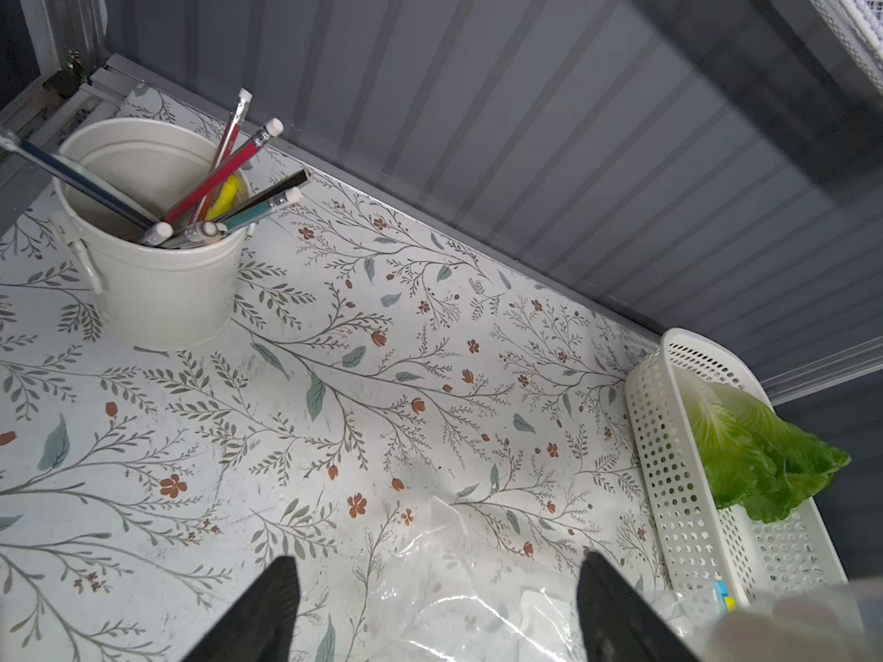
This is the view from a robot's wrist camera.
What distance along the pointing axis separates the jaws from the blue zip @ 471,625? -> About 5.0 in
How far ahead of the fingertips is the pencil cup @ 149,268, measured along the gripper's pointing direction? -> About 5.9 in
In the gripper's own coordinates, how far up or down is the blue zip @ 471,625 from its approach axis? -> Down by 9.5 in
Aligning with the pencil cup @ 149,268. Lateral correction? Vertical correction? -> Left by 6.2 in; up by 1.1 in
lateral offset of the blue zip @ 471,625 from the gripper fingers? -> Right by 1.1 in
